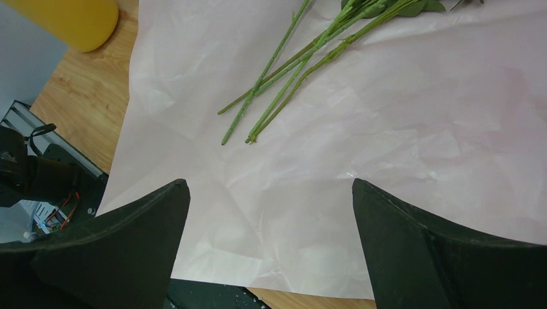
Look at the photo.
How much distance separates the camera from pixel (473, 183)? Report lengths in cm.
23.8
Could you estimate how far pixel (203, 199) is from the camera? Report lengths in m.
0.336
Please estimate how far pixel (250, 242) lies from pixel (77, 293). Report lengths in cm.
24.1
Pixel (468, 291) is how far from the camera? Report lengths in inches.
2.4
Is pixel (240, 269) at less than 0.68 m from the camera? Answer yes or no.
yes
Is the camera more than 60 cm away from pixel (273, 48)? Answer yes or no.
no
